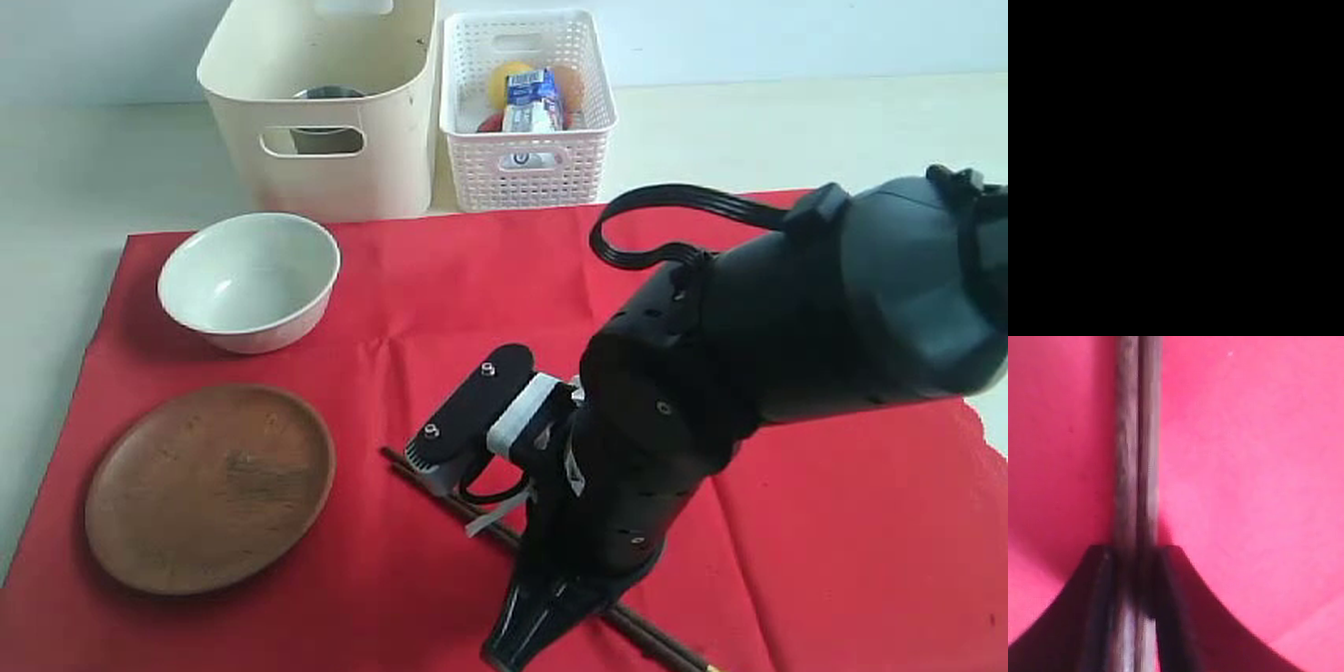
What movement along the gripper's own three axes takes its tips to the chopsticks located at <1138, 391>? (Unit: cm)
right by 0.2, up by 4.7, forward by 1.1

